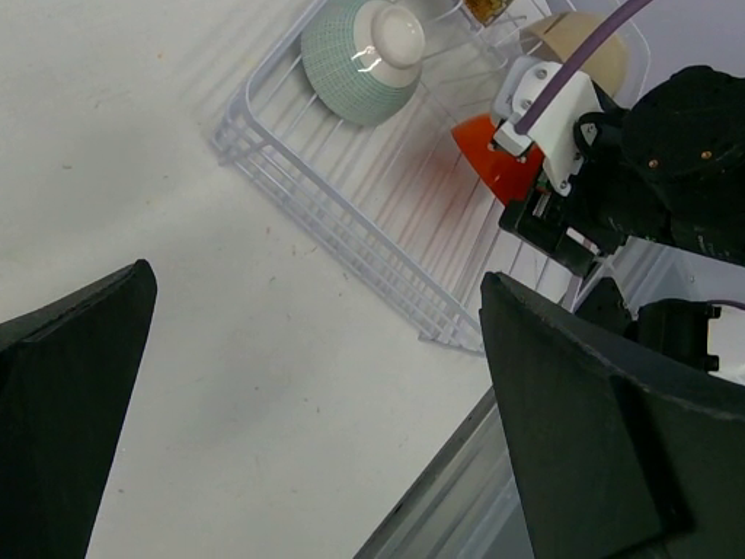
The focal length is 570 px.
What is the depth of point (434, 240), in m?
0.535
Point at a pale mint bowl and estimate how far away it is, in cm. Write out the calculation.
Pixel: (361, 42)
Edges: (318, 15), (411, 97)
Size in the image = √((411 - 318)² + (97 - 15)²) = 124 px
True size ≈ 9.8 cm
Depth = focal length × true size / size in the image = 570 × 9.8 / 124 = 45.0 cm
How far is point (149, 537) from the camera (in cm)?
35.7
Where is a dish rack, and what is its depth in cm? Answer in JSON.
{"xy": [390, 195], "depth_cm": 51.4}
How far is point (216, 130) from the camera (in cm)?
42.7
